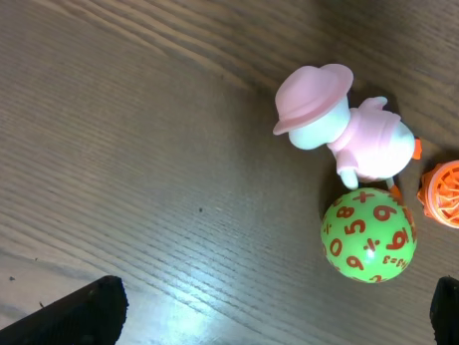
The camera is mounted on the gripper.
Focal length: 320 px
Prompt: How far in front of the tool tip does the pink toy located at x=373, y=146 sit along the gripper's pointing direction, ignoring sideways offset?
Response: Around 13.9 cm

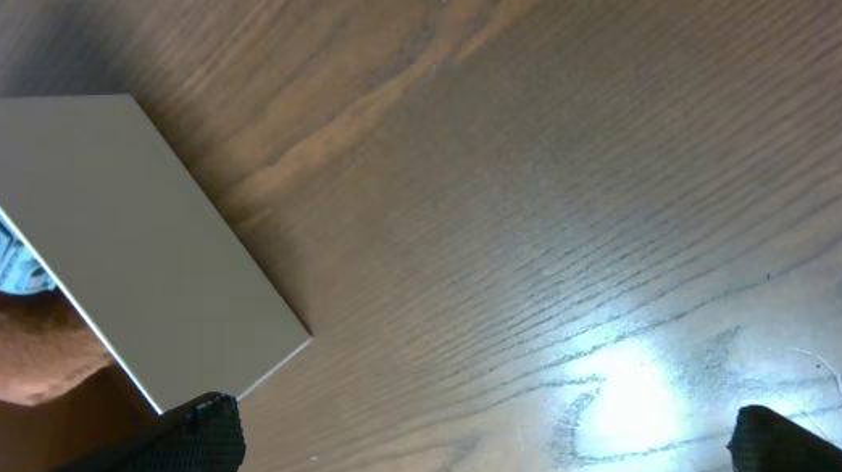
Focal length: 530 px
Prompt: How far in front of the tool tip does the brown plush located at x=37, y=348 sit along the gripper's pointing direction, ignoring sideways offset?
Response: Around 17.7 cm

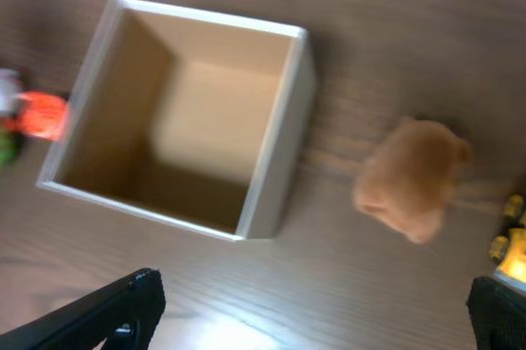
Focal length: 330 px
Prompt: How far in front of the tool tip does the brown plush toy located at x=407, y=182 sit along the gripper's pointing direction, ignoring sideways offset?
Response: Around 17.1 cm

